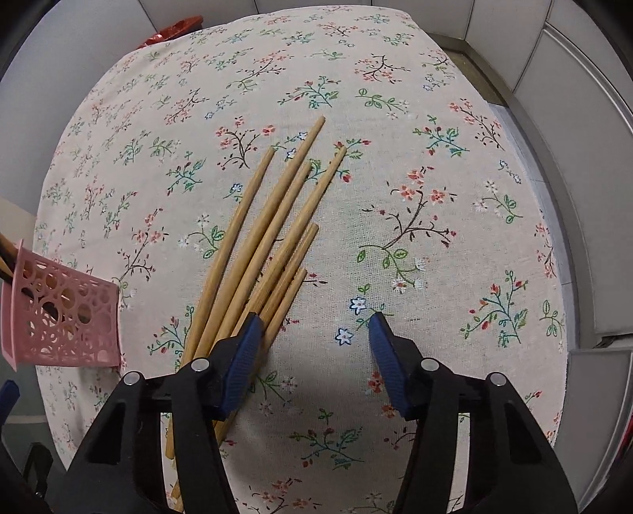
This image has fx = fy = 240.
Input: Find the distance between point (297, 263) and the camera. Tell me briefly.
Output: I'd say 13.6 cm.
Input: Okay, point (236, 387) versus point (162, 138): which one's closer to the camera? Tell me briefly.
Output: I'd say point (236, 387).
Input: Say whether point (170, 166) is located less than 7.4 cm from the camera that shot this. Answer yes or no.
Output: no
Input: Estimate depth: point (270, 134). Tell me briefly.
Output: Point (270, 134) sits about 16.7 cm away.
